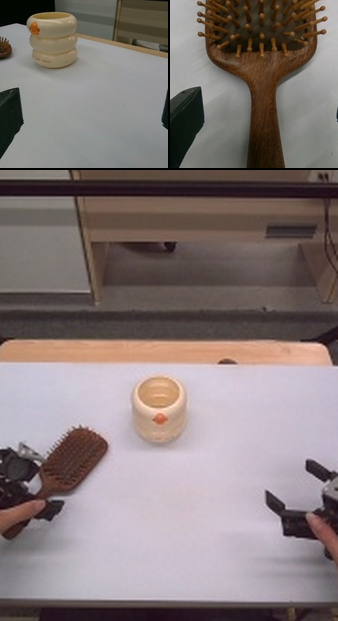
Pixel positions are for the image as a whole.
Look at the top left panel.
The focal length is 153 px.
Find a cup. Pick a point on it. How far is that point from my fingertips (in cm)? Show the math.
Where the fingertips would meet: pixel (90, 92), depth ≈ 11.2 cm
Cup: pixel (52, 38), depth ≈ 29.1 cm
Forward = object depth - fingertip depth = 29.1 - 11.2 = 17.9 cm
Right of the fingertips ≈ -5.7 cm
Down from the fingertips ≈ -9.3 cm
Total distance = √(forward² + right² + down²) = √(17.9² + (-5.7)² + (-9.3)²) = 21.0 cm
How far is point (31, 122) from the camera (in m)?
0.204
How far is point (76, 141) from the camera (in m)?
0.179
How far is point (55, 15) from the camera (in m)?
0.334
